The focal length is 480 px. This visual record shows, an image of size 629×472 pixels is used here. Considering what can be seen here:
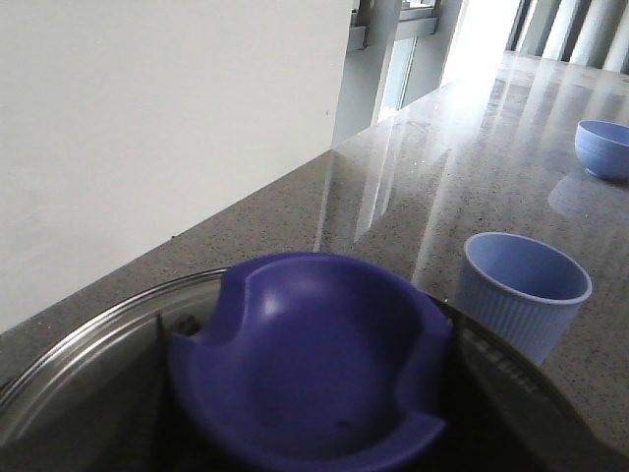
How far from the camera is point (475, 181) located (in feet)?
2.447

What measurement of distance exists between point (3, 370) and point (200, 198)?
0.241 metres

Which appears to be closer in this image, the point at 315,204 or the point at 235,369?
the point at 235,369

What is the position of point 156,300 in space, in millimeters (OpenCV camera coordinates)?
(-59, 31, 182)

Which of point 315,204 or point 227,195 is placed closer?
point 227,195

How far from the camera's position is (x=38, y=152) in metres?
0.333

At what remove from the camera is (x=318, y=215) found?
582mm

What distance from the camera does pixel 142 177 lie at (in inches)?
16.80

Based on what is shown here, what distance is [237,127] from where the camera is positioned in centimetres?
52.8

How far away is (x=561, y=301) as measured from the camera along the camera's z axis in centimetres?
30.5

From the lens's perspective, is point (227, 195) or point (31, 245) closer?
point (31, 245)

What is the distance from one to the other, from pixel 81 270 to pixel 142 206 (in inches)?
2.95

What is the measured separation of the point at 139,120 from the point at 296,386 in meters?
0.349

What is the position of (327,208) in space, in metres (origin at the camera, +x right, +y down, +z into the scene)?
(0.016, -0.009, 0.600)

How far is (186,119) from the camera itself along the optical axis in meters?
0.450

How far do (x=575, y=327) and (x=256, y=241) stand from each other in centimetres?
32.1

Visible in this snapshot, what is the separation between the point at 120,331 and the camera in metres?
0.171
